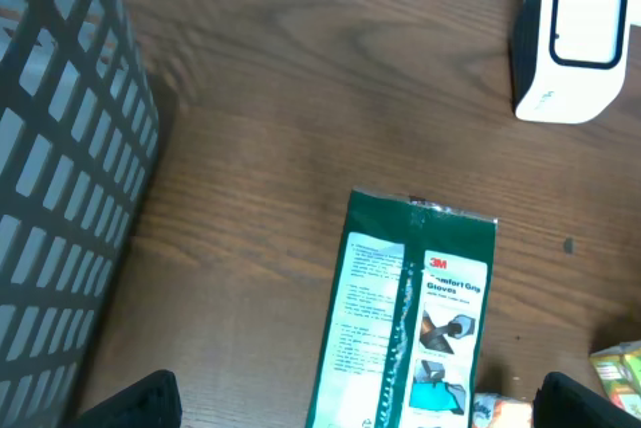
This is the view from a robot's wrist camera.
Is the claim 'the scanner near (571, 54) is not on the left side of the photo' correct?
Yes.
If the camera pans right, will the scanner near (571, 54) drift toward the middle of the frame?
Yes.
